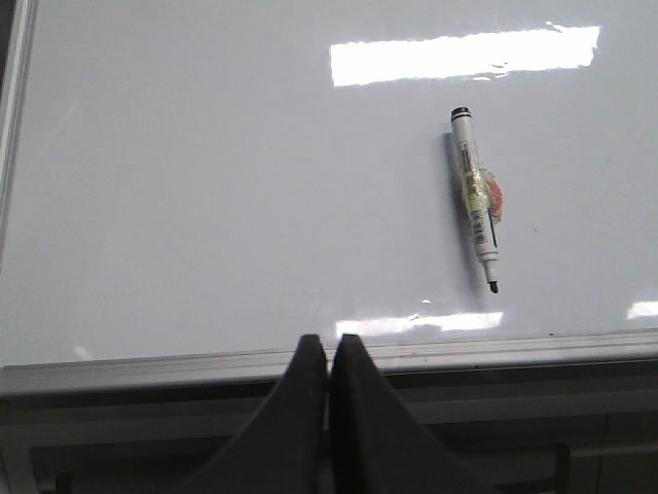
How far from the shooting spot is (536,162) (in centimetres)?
38.7

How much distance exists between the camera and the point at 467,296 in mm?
357

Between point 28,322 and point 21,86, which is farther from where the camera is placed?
point 21,86

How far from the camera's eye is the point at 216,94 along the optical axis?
15.39 inches

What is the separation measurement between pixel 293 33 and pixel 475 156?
17.6 cm

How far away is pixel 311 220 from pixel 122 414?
0.600 feet

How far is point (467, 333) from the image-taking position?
1.149ft

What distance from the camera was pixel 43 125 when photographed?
0.377 meters

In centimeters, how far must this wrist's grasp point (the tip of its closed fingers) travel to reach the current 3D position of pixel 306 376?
2.6

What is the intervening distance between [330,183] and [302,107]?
0.066 m

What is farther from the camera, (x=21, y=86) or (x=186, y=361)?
(x=21, y=86)

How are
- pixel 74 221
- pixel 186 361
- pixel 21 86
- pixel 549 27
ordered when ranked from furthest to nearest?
pixel 549 27 → pixel 21 86 → pixel 74 221 → pixel 186 361

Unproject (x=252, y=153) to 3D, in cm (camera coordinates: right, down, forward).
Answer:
(-5.8, -5.4, 37.9)

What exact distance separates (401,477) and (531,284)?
0.326m

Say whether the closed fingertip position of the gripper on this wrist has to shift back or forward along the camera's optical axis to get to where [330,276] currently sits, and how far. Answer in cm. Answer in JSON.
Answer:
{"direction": "forward", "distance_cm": 24.0}

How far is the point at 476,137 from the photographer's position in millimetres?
391

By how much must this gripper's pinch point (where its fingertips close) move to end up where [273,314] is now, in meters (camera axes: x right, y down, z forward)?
(-0.038, 0.027, 0.231)

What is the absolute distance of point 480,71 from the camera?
40.7 cm

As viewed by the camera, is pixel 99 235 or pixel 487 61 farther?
pixel 487 61

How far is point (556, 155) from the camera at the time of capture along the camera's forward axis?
38.9 centimetres

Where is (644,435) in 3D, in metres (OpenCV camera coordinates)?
(0.256, 0.170, 0.416)

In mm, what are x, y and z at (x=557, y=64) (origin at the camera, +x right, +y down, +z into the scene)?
(184, -130, 412)

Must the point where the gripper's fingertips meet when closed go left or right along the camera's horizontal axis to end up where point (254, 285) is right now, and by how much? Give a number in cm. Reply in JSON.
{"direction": "left", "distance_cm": 5.2}

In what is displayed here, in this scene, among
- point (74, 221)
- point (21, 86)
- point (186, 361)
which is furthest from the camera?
point (21, 86)

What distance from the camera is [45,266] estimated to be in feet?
1.143

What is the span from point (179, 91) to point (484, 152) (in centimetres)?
23.8

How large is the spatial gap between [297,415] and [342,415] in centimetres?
1.3
